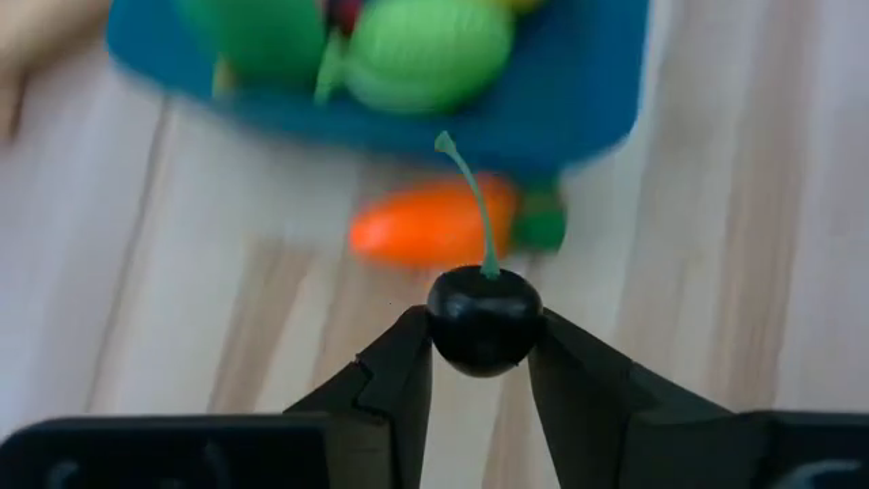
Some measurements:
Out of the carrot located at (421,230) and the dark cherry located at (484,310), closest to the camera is the dark cherry.
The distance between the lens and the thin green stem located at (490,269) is 10 centimeters.
